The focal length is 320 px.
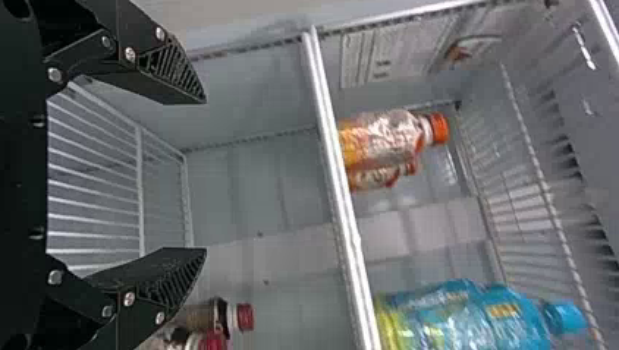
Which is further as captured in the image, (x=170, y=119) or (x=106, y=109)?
(x=170, y=119)

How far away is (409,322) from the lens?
305 mm

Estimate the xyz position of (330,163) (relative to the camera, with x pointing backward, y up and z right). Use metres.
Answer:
(-0.288, 0.011, 0.019)

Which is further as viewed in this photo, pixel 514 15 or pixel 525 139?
pixel 525 139

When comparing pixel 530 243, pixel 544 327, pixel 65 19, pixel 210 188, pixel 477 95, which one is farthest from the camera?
pixel 210 188

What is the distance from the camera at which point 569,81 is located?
36.6cm

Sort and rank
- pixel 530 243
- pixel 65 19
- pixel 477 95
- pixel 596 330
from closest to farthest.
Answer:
1. pixel 65 19
2. pixel 596 330
3. pixel 530 243
4. pixel 477 95

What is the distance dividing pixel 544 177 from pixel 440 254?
237 millimetres

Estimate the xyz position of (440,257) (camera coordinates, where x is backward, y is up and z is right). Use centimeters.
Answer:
(-60.1, -15.7, 25.0)

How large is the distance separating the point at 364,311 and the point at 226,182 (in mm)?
458

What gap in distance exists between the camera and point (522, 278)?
20.58 inches

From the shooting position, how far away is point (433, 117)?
1.171 ft

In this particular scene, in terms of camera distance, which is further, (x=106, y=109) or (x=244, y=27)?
(x=106, y=109)

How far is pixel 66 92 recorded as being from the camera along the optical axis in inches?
14.29

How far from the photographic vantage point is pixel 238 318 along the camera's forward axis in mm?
431

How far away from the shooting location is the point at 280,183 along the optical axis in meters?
0.650

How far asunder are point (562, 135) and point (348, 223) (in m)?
0.327

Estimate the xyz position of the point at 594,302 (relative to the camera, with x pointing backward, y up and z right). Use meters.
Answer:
(-0.400, -0.164, 0.365)

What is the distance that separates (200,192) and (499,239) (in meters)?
0.574

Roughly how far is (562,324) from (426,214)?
1.011ft

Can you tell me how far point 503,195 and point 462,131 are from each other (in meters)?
0.153

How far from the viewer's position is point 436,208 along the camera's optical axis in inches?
23.46

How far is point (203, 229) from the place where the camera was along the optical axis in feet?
2.096
